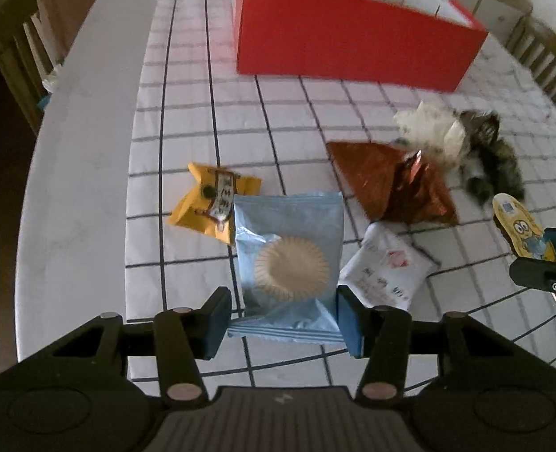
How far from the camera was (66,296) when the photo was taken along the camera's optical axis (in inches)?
7.56

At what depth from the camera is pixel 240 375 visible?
0.611 feet

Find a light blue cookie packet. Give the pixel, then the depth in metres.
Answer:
[289,260], 0.147 metres

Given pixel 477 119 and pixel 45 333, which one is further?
pixel 477 119

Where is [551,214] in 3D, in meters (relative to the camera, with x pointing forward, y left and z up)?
(0.293, -0.320, 0.010)

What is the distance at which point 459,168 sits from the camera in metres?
0.298

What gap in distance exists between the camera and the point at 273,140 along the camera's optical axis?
0.918ft

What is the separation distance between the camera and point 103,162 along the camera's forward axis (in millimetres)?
247

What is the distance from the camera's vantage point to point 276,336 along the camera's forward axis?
0.450ft

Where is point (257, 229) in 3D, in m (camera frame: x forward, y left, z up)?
(0.154, 0.010, -0.002)

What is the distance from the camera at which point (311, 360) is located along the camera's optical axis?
19.6 centimetres

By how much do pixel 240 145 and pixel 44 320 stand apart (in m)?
0.207

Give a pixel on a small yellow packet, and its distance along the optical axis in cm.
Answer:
[215, 203], 21.6 cm

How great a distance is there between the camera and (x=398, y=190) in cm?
22.3

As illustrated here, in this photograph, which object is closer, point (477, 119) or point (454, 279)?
point (454, 279)

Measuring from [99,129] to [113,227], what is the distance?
107mm

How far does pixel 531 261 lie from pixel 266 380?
0.571 ft

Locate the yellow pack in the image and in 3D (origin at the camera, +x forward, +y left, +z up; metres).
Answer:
(522, 229), at (0.184, -0.168, -0.004)

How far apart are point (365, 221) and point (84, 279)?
8.34 inches

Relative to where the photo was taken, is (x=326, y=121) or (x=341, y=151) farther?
(x=326, y=121)
